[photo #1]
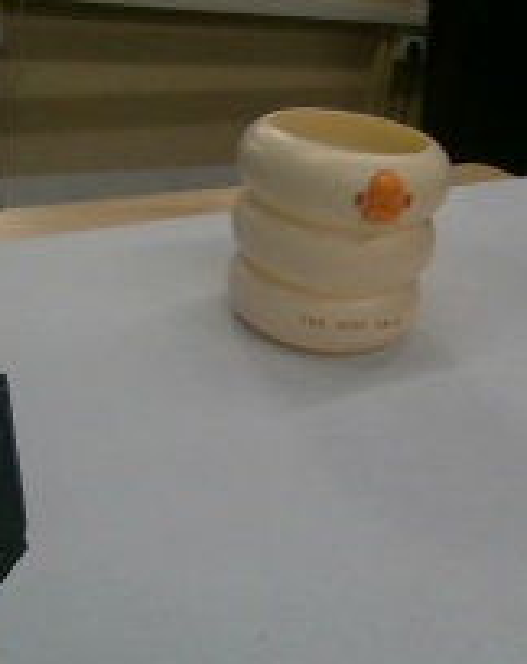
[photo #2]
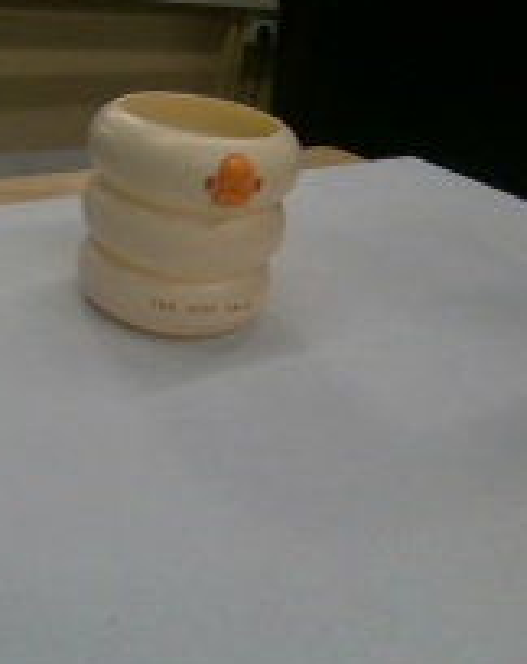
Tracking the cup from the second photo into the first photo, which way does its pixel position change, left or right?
right
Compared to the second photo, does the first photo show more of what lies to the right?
no
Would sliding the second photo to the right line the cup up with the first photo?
yes
